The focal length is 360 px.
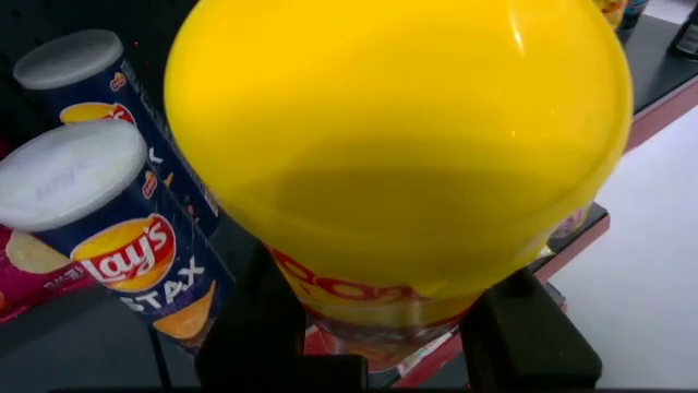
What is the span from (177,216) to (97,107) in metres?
0.130

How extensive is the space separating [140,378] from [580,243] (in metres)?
0.893

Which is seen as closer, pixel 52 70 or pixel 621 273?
pixel 52 70

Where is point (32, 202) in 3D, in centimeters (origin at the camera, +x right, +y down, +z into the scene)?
(-13.2, 0.0, 15.0)

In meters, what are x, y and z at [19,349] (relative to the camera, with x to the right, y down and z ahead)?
(-0.306, 0.138, 0.337)

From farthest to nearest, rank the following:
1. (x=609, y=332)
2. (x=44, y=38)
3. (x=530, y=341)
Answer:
(x=609, y=332) → (x=44, y=38) → (x=530, y=341)

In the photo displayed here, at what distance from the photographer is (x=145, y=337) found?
329 mm

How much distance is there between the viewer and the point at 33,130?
36.1 cm

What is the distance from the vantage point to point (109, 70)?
0.251 m

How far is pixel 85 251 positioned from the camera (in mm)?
163

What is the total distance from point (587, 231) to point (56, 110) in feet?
3.171

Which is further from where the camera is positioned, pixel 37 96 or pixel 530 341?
pixel 37 96

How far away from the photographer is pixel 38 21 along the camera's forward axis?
1.091ft

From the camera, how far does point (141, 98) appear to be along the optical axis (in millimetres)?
280

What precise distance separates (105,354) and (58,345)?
0.053 meters

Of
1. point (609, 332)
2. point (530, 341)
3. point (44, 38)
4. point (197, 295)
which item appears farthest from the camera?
point (609, 332)

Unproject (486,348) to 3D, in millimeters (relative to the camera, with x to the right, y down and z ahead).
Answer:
(30, 31, 76)

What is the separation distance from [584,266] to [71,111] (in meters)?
1.497

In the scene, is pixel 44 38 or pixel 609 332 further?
pixel 609 332

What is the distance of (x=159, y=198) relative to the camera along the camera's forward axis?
0.179 m

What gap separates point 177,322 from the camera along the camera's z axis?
223 millimetres

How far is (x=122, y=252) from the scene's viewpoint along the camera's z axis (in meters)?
0.172

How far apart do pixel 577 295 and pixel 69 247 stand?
4.802 feet
